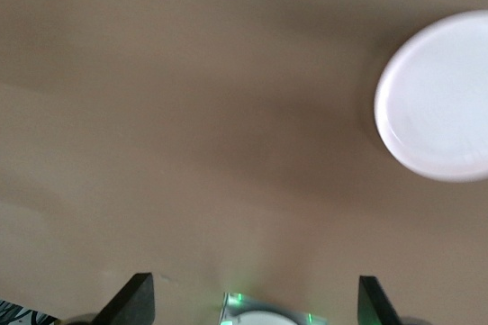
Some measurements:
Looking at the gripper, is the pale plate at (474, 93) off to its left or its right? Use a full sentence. To grasp the pale plate at (474, 93), the jaws have to slide right.
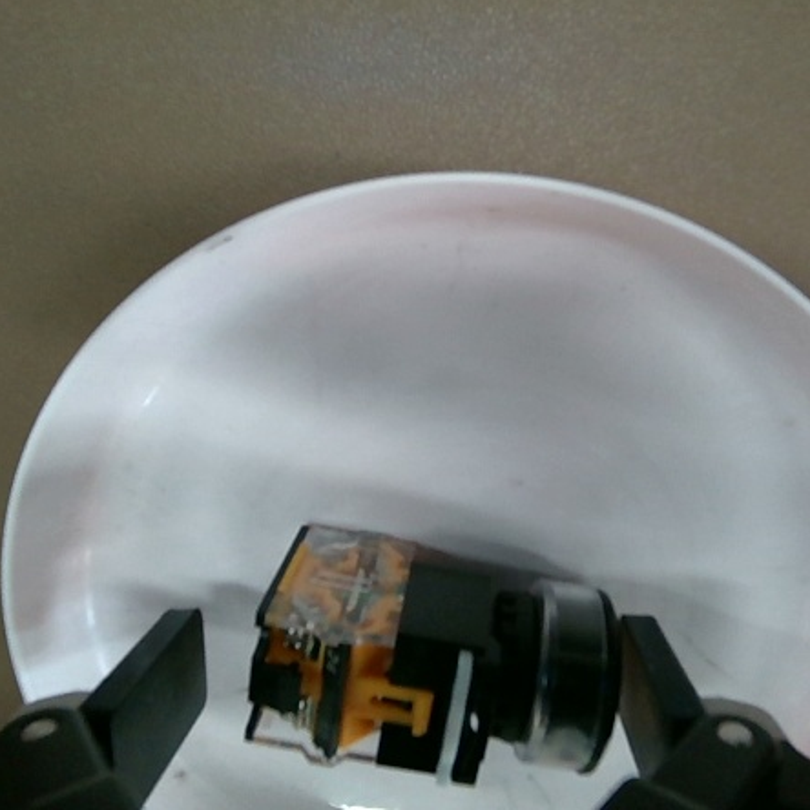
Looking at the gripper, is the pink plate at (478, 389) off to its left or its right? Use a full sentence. To grasp the pink plate at (478, 389), the jaws have to slide right.
